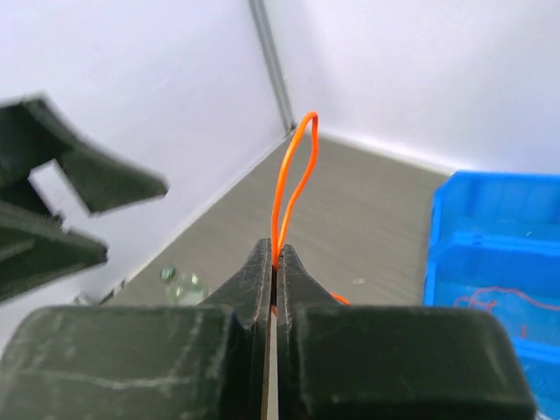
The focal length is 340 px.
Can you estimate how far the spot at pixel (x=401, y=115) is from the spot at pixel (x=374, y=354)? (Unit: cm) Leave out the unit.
81.5
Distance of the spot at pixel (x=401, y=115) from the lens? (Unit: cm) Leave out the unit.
77.0
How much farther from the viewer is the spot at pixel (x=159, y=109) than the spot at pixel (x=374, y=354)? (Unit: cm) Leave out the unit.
71.8
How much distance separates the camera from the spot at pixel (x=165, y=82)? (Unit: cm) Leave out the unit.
73.7
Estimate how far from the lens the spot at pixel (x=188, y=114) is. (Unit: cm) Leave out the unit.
80.4
